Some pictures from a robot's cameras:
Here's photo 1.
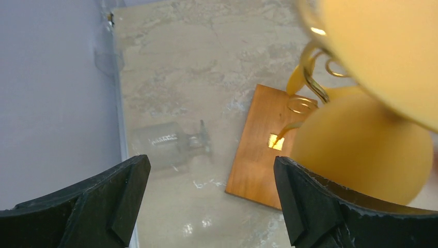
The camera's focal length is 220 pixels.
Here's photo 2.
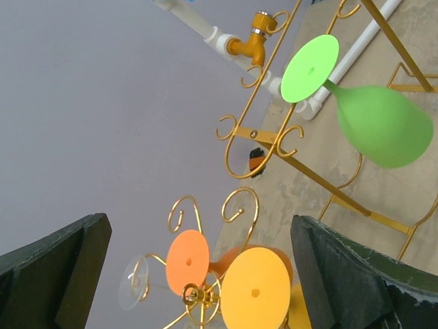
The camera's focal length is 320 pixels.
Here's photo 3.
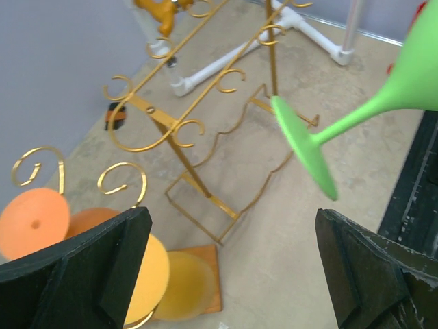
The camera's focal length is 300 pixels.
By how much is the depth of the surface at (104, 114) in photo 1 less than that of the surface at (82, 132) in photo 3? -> 35.9 cm
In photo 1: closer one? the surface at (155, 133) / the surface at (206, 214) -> the surface at (206, 214)
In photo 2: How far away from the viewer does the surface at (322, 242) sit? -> ~11.0 cm
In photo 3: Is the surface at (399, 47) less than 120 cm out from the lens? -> yes
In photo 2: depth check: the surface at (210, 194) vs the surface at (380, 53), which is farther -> the surface at (210, 194)
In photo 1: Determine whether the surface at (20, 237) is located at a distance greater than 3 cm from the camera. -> yes
